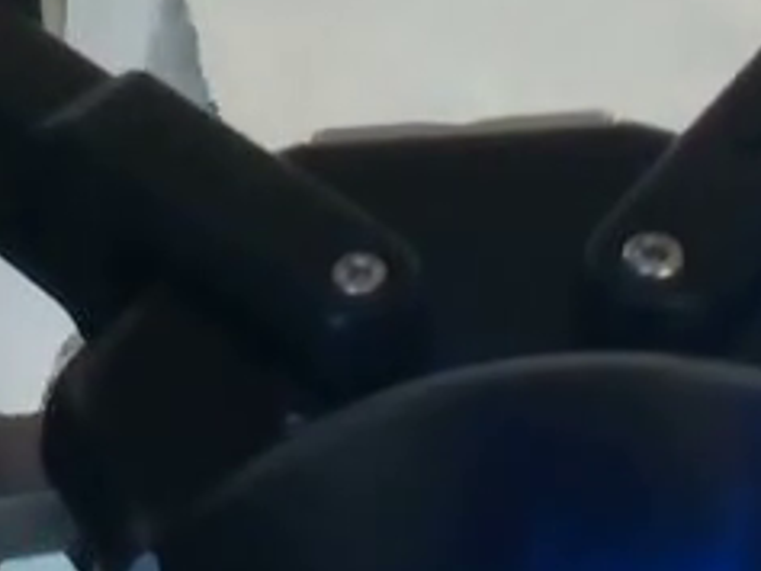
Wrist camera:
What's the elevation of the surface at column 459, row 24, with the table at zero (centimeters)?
approx. 0.0 cm
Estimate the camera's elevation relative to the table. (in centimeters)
approx. 47.8 cm
